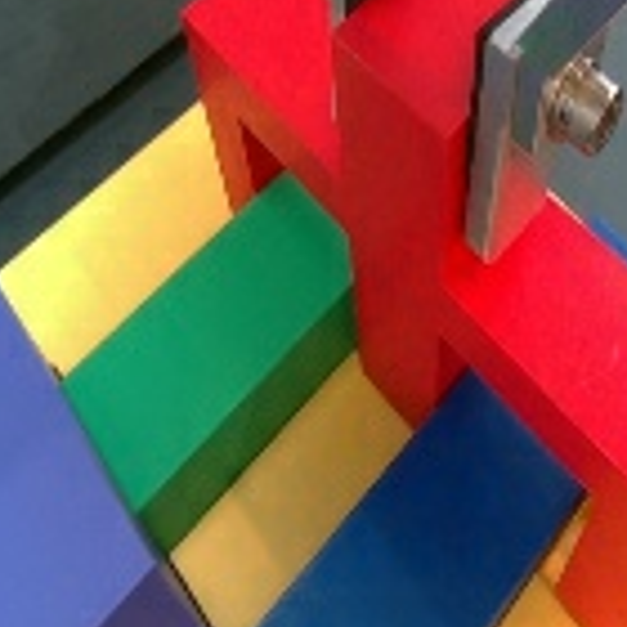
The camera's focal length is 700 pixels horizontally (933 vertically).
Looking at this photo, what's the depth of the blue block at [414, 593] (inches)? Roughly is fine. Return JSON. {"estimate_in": 6}
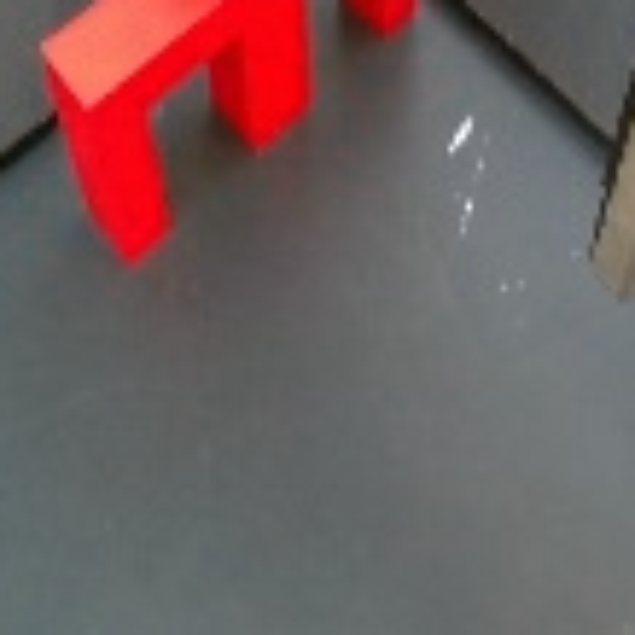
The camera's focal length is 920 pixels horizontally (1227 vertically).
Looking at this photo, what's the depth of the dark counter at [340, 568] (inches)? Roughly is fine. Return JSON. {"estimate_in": 12}
